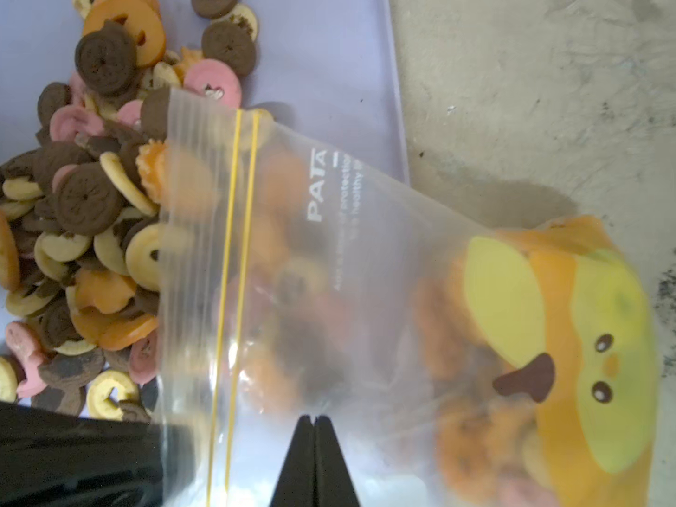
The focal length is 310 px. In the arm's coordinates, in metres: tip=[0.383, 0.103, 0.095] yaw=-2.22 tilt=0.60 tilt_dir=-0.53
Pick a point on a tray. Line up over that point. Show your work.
Tray: pixel (324, 77)
Spot straight below the gripper: (324, 374)
Error right in the picture ~ -0.001 m
Error up in the picture ~ 0.162 m
Picture right, in the arm's axes = (cos(yaw), sin(yaw)) = (cos(-2.22), sin(-2.22)) = (-0.605, -0.797)
Picture up, in the arm's axes = (-sin(yaw), cos(yaw)) = (0.797, -0.605)
Move = error right * picture right + error up * picture up = -0.001 * (-0.605, -0.797) + 0.162 * (0.797, -0.605) = (0.130, -0.097) m
Goal = tip + move = (0.383, 0.103) + (0.130, -0.097) = (0.513, 0.006) m
Length of the move = sqrt(0.130**2 + (-0.097)**2) = 0.162 m
Lined up to begin with (within 0.02 m)? 0.162 >= 0.02, so no
